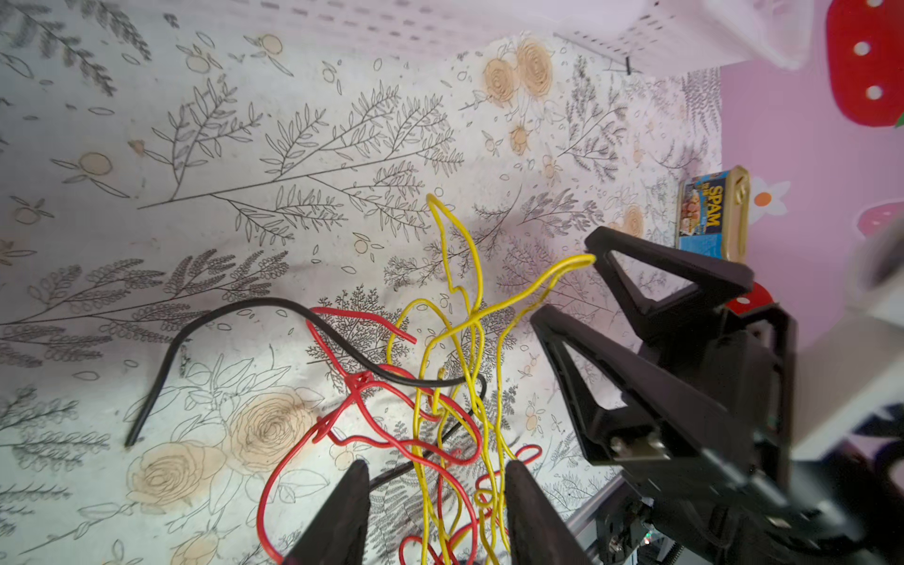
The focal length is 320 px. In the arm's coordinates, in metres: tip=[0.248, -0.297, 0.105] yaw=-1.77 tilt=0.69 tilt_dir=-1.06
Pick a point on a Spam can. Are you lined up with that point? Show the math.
Spam can: at (714, 197)
Where the gripper would land if lowered straight down: (341, 388)
Error right in the picture ≈ 0.397 m
Error up in the picture ≈ 0.143 m
Picture right, in the arm's axes = (cos(yaw), sin(yaw)) = (cos(-1.77), sin(-1.77)) = (-0.198, -0.980)
Picture up, in the arm's axes = (-sin(yaw), cos(yaw)) = (0.980, -0.198)
Move = error right × picture right + error up × picture up = 0.397 × (-0.198, -0.980) + 0.143 × (0.980, -0.198) = (0.062, -0.417) m
New position = tip + move = (0.248, -0.297) + (0.062, -0.417) = (0.310, -0.714) m
Distance to move = √(0.062² + (-0.417)²) = 0.422 m
Lined up (within 0.02 m)? 0.422 ≥ 0.02, so no
